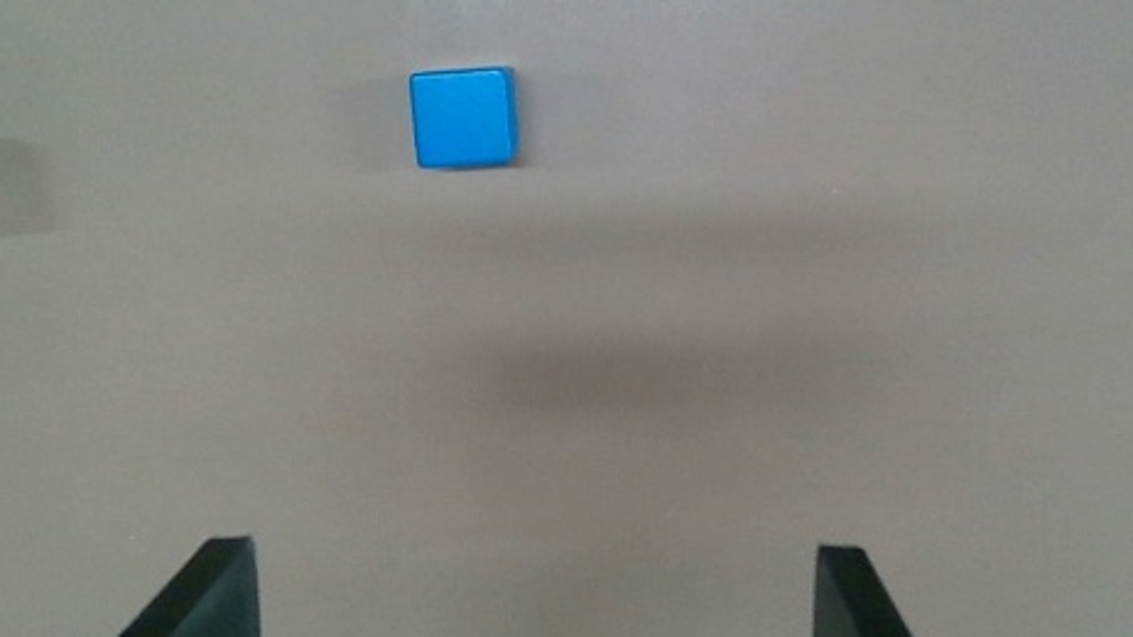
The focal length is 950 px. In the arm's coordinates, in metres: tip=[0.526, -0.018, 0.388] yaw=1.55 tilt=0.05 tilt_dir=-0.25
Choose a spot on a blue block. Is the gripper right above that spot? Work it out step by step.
Blue block: at (467, 106)
Going straight down, the gripper lands at: (588, 215)
Offset right in the image ~ -0.061 m
Offset up in the image ~ 0.066 m
Image right, in the arm's axes = (cos(yaw), sin(yaw)) = (cos(1.55), sin(1.55)) = (0.021, 1.000)
Image up, in the arm's axes = (-sin(yaw), cos(yaw)) = (-1.000, 0.021)
Move = offset right * image right + offset up * image up = -0.061 * (0.021, 1.000) + 0.066 * (-1.000, 0.021) = (-0.067, -0.060) m
Goal = tip + move = (0.526, -0.018) + (-0.067, -0.060) = (0.459, -0.078) m
Distance to move = sqrt((-0.067)**2 + (-0.060)**2) = 0.090 m
Lined up (within 0.02 m)? 0.090 >= 0.02, so no
